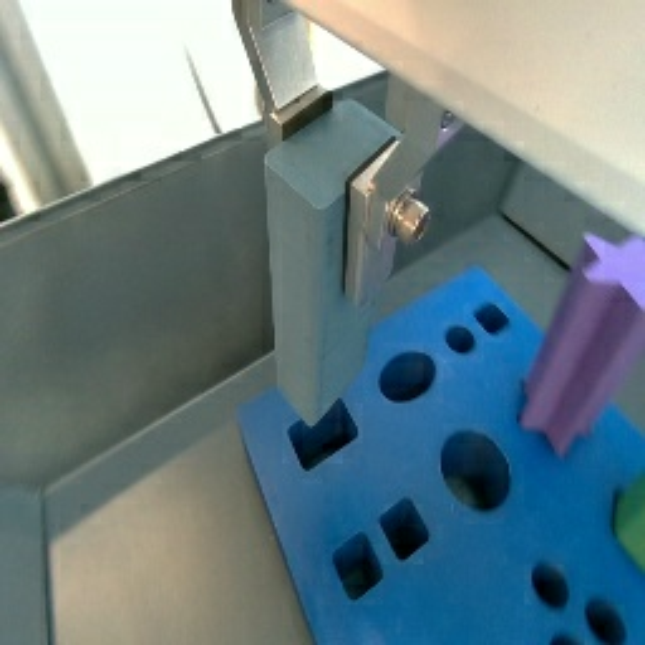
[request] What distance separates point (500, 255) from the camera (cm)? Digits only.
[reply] 42.7
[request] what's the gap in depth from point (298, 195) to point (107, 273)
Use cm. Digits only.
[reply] 16.5
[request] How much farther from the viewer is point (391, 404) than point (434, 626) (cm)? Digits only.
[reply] 7.4
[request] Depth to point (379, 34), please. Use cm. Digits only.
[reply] 8.1
